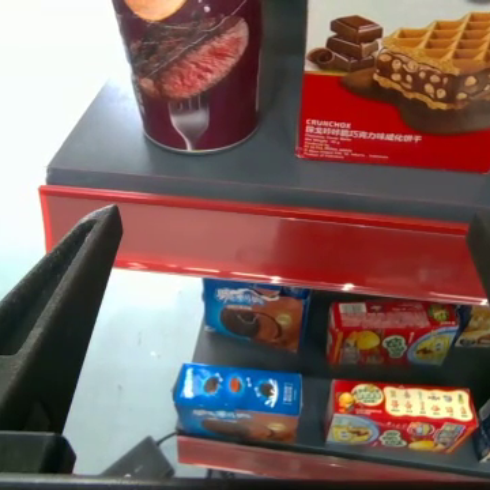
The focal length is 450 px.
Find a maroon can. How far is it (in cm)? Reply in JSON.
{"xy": [191, 38], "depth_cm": 19.3}
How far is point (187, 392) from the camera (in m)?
0.475
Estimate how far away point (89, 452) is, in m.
0.954
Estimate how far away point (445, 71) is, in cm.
18.5
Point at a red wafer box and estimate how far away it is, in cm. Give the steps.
Pixel: (387, 415)
Endpoints: (328, 411), (478, 422)
Apparent size = √((478 - 328)² + (422 - 411)²) = 150 px
Actual size ≈ 15.4 cm
Depth = focal length · actual size / apparent size = 450 · 15.4 / 150 = 46.2 cm
